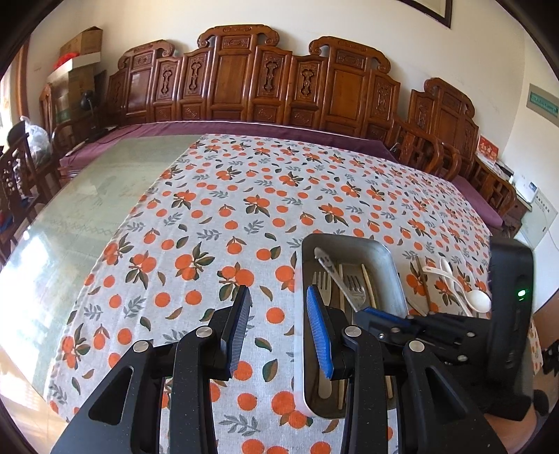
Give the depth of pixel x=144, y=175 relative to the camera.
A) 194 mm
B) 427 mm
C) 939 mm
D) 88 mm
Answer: B) 427 mm
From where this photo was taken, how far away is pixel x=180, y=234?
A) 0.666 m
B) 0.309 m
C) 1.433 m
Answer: B) 0.309 m
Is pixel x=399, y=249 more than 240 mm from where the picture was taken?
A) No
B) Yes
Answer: B) Yes
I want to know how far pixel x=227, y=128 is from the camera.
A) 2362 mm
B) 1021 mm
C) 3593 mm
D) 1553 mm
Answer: B) 1021 mm
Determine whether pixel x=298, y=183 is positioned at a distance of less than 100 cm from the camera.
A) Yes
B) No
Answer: A) Yes
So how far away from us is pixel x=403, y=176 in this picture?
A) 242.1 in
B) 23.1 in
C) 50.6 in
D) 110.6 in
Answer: B) 23.1 in
